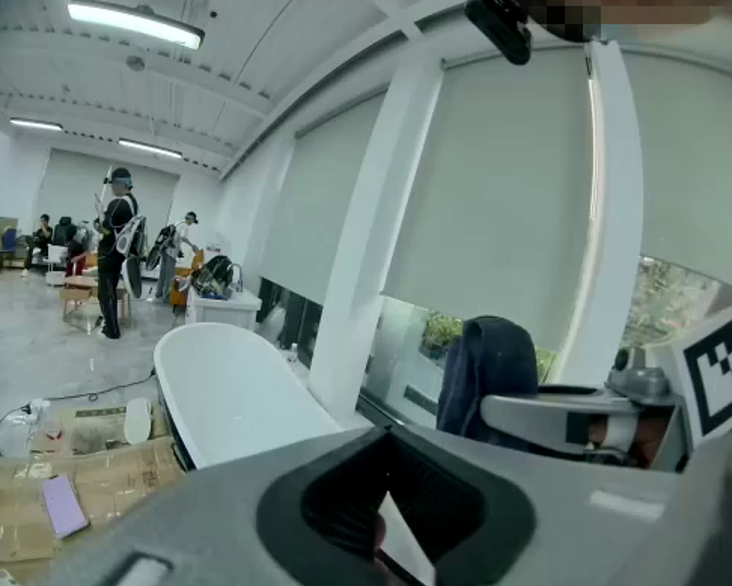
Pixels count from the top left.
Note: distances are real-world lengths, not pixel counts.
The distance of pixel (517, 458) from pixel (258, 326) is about 251.5 cm.
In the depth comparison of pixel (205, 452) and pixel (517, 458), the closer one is pixel (517, 458).
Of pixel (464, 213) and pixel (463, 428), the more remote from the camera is pixel (464, 213).
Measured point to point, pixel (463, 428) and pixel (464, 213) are 91.1 cm apart.
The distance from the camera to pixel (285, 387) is 122.2 cm.
